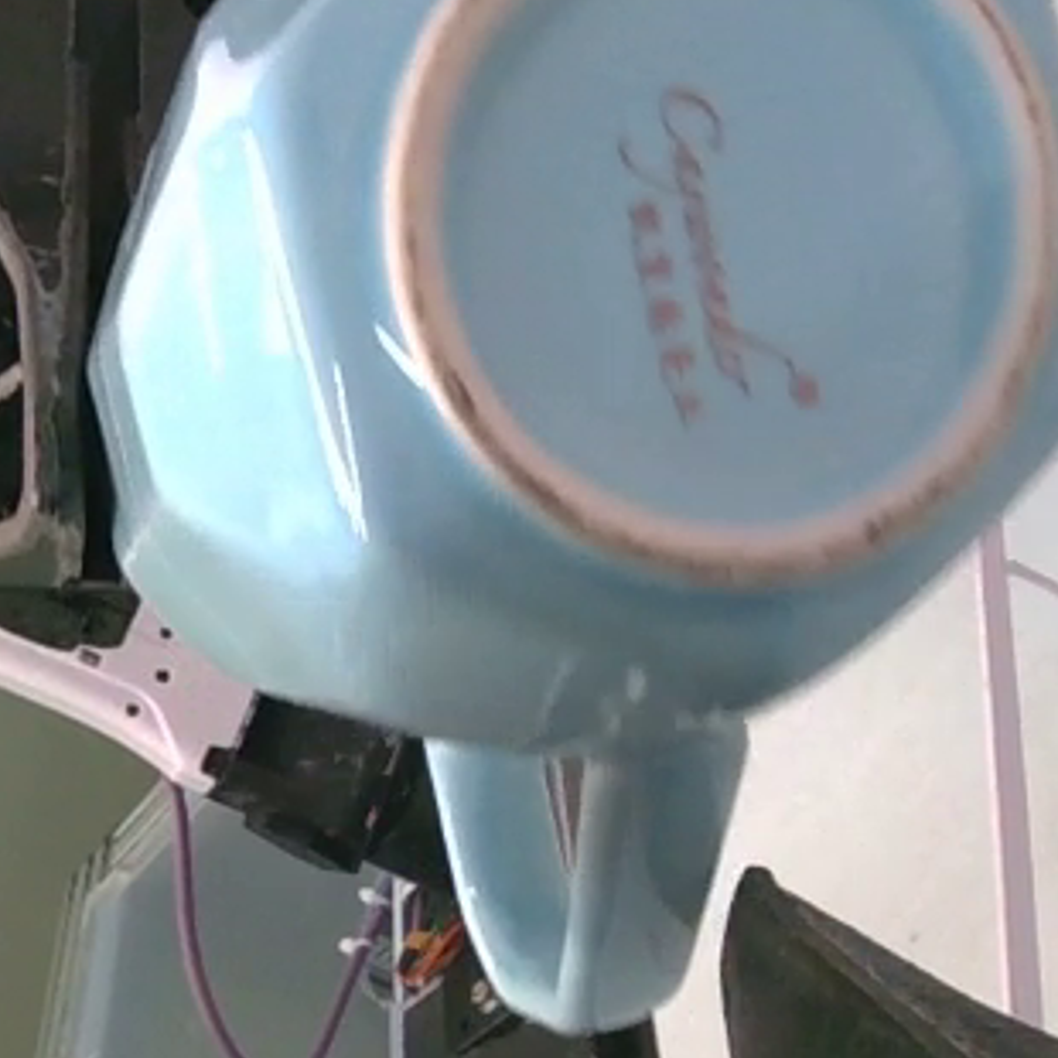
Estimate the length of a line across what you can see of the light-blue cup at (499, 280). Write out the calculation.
True span ≈ 6.1 cm
Endpoints: (192, 61), (925, 584)
Apparent span = √((925 - 192)² + (584 - 61)²) = 900 px
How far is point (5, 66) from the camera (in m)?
0.218
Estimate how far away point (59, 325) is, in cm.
19.9
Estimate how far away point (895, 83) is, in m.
0.093
